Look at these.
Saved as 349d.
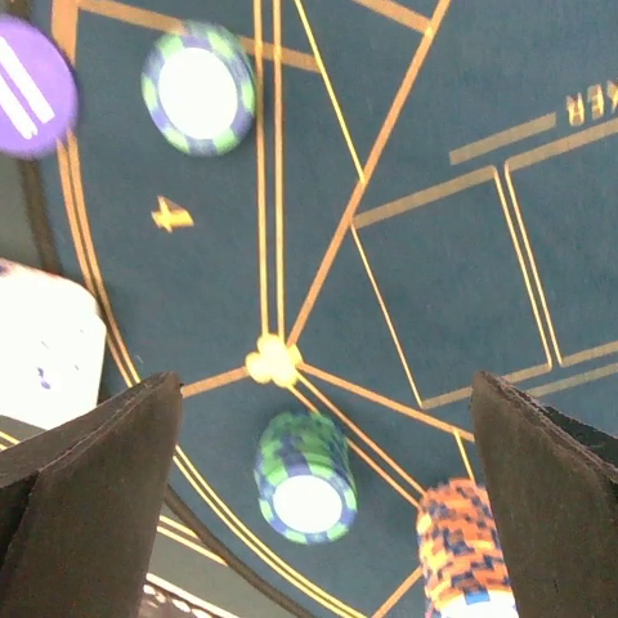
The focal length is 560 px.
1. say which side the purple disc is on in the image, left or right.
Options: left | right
left
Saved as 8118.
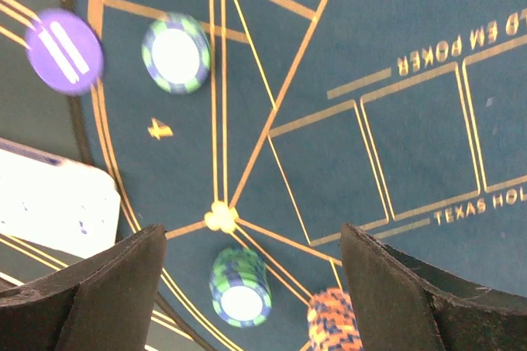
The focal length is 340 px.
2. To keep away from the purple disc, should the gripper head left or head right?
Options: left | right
right
